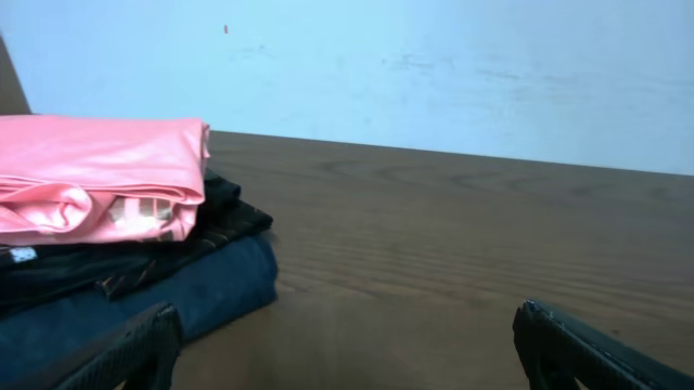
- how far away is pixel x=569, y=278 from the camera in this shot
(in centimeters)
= 36.7
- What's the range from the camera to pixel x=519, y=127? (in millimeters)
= 596
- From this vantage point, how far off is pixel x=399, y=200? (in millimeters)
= 469
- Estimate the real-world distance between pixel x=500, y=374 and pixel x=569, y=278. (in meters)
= 0.161
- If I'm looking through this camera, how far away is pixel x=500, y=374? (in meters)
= 0.267
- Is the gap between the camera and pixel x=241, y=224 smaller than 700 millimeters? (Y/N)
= Y.
